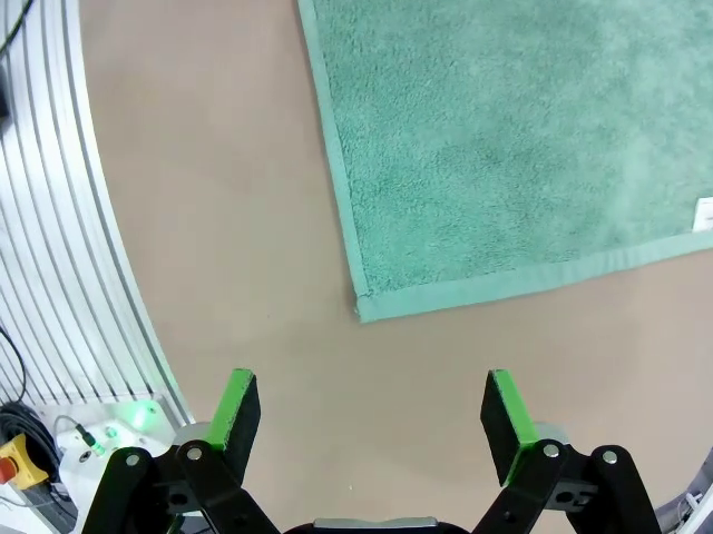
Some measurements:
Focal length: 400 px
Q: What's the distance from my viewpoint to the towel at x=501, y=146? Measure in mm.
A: The towel at x=501, y=146 has a depth from the camera of 209 mm.
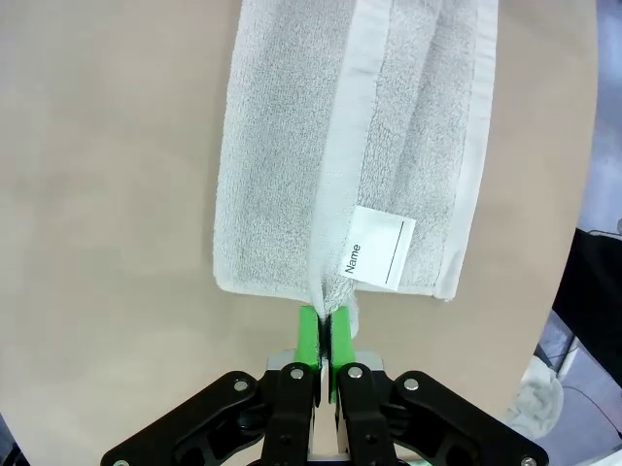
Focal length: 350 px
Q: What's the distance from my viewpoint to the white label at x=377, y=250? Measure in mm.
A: The white label at x=377, y=250 has a depth from the camera of 230 mm.
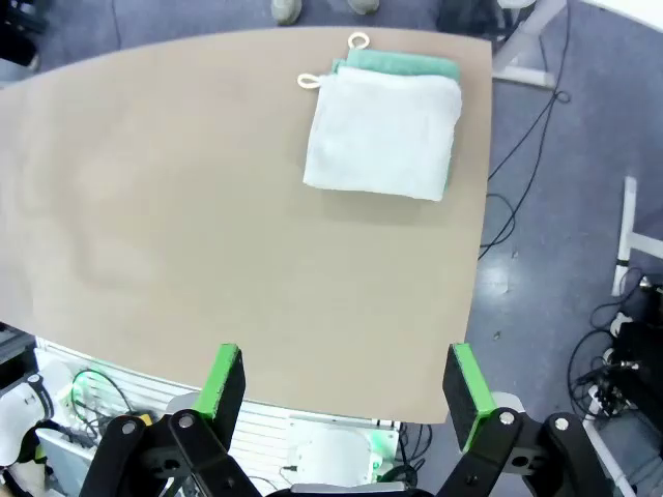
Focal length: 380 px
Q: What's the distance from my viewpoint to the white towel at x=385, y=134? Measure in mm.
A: The white towel at x=385, y=134 has a depth from the camera of 428 mm.
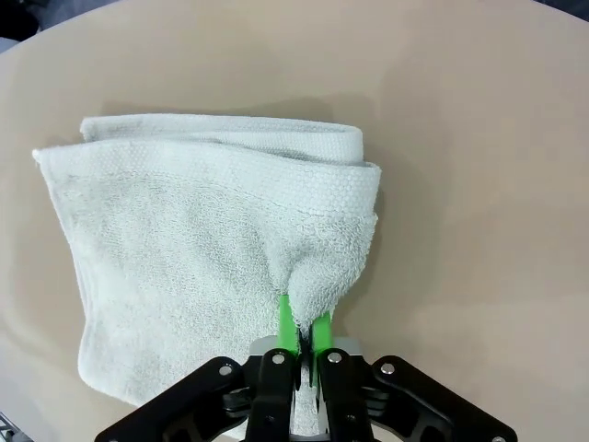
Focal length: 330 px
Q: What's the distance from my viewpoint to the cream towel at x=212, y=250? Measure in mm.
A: The cream towel at x=212, y=250 has a depth from the camera of 147 mm.
